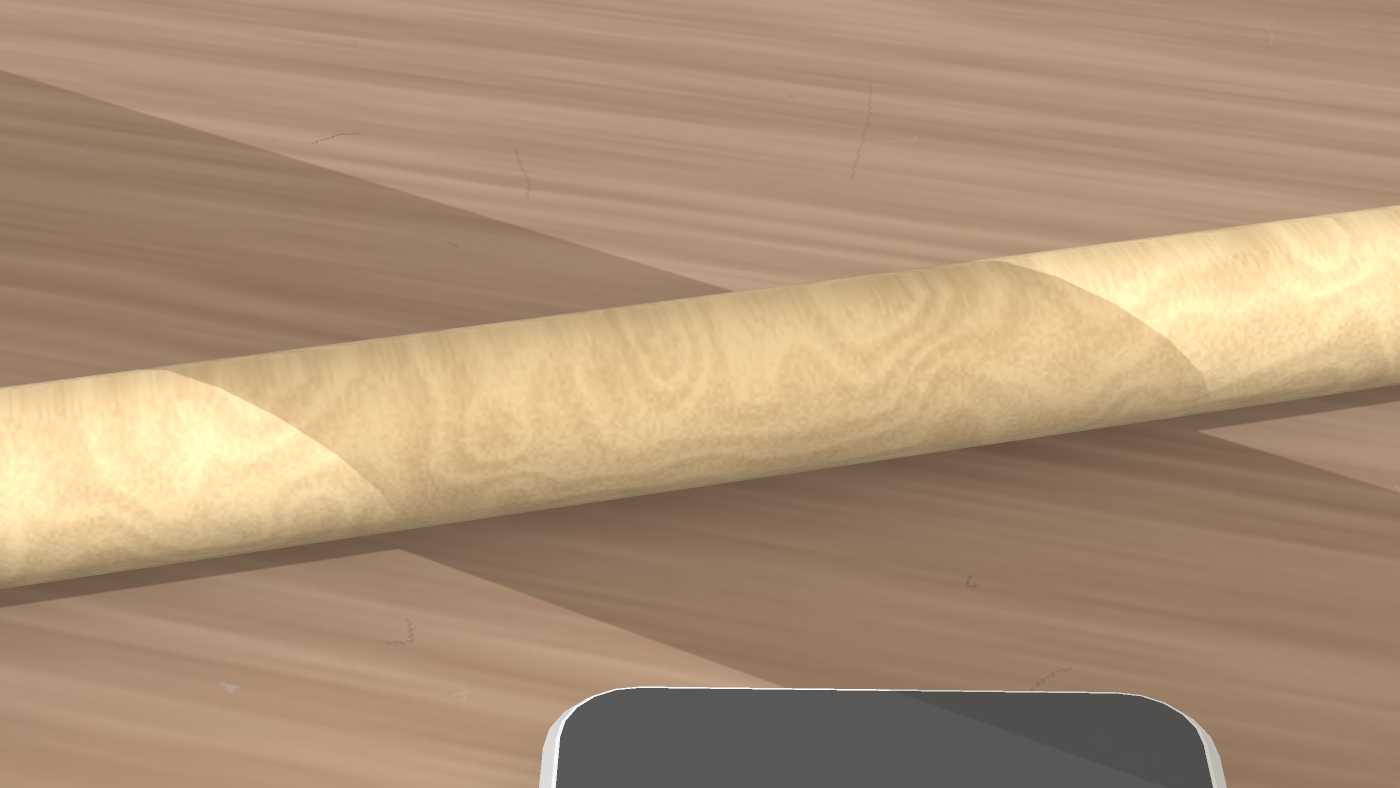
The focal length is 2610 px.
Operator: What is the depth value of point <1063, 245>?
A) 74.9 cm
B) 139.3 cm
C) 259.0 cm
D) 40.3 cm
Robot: D
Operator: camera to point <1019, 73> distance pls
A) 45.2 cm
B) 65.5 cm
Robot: A
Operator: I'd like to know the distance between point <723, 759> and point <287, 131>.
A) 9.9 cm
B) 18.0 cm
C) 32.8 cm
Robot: B
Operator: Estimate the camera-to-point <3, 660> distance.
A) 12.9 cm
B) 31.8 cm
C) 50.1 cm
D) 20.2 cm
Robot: B
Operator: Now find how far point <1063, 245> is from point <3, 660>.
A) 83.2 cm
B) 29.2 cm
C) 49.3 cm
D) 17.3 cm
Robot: D
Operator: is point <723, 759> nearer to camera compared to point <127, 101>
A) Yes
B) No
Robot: A
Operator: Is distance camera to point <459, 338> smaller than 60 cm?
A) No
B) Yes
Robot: B
